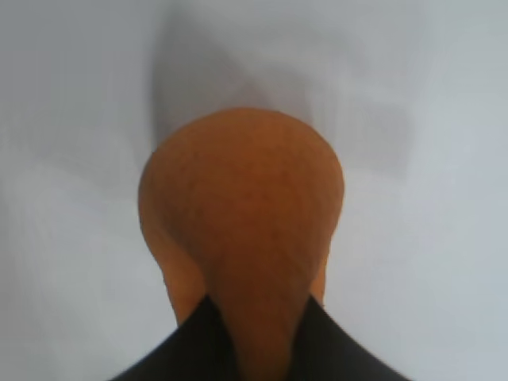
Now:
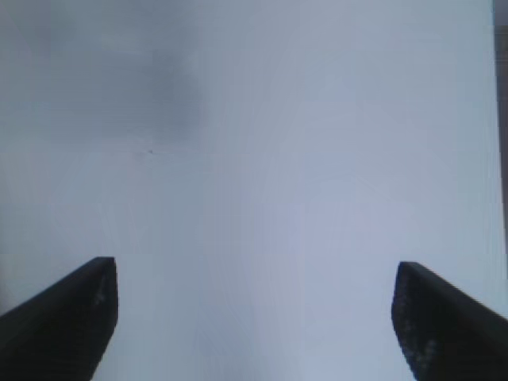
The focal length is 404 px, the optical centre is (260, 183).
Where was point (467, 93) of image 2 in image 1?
out of view
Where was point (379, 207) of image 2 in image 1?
out of view
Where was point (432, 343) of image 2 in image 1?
on the gripper
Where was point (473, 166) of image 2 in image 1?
out of view
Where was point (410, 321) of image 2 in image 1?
on the gripper
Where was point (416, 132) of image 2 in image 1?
out of view
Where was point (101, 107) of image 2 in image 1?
out of view
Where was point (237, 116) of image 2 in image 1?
out of view
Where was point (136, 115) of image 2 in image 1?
out of view
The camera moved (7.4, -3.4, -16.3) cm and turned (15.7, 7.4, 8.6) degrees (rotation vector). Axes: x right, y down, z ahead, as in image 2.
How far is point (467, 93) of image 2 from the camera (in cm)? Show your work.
Same point in image 1: out of view, so can't triangulate
Depth by eye ≈ 27.9 cm
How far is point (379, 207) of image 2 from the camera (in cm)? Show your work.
Same point in image 1: out of view, so can't triangulate
Depth by eye ≈ 28.5 cm
